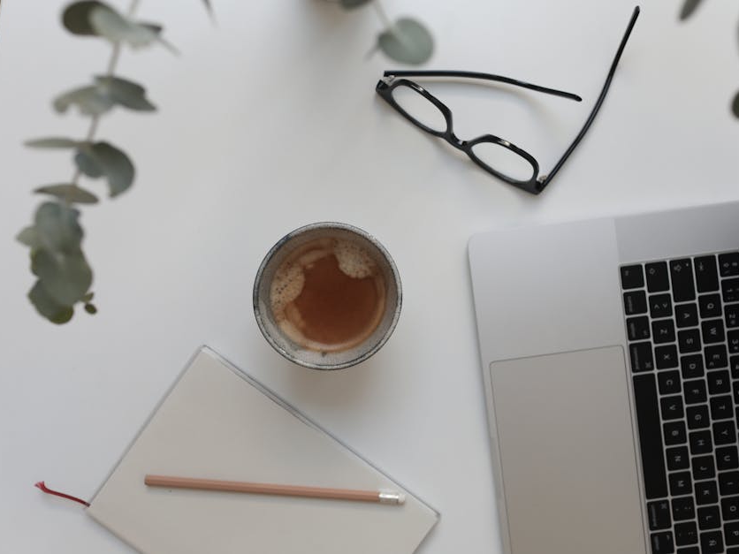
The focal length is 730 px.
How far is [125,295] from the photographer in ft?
2.60

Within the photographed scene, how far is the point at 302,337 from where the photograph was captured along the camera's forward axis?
76 cm

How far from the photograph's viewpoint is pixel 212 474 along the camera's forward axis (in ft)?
2.58

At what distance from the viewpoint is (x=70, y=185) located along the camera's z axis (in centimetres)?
48

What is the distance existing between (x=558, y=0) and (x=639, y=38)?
3.9 inches

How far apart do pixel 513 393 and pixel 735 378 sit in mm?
235

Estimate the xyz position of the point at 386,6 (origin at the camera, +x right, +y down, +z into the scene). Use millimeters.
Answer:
(18, -290, 780)

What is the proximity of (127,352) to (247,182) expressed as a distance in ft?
0.74

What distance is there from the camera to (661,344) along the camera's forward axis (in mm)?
767

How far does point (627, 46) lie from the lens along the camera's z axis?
31.1 inches

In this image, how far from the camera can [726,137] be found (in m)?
0.79

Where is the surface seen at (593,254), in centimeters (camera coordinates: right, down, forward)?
(24, -2, 77)

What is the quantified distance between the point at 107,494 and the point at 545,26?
0.69 m

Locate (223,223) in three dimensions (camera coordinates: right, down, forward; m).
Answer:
(-0.16, -0.06, 0.79)

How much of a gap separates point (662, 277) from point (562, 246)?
109 millimetres

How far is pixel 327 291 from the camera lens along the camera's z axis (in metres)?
0.77

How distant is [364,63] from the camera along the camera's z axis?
0.78 m

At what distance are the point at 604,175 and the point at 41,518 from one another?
2.37 feet
